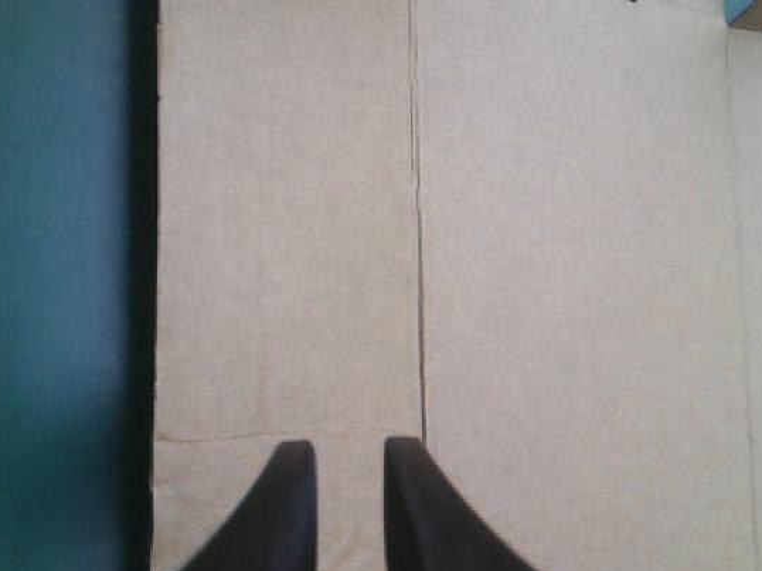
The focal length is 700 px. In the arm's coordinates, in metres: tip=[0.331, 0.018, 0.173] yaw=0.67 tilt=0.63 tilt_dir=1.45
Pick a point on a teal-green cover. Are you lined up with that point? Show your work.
Teal-green cover: at (27, 119)
Where the gripper would land if it went straight down: (205, 439)
Offset right in the picture ≈ -0.046 m
Offset up in the picture ≈ 0.087 m
Picture right, in the arm's axes = (cos(yaw), sin(yaw)) = (cos(0.67), sin(0.67)) = (0.784, 0.621)
Picture up, in the arm's axes = (-sin(yaw), cos(yaw)) = (-0.621, 0.784)
Move = offset right · picture right + offset up · picture up = -0.046 · (0.784, 0.621) + 0.087 · (-0.621, 0.784) = (-0.090, 0.040) m
New position = tip + move = (0.331, 0.018) + (-0.090, 0.040) = (0.241, 0.058) m
Distance to move = √((-0.090)² + 0.040²) = 0.098 m
Lined up (within 0.02 m)? 0.098 ≥ 0.02, so no
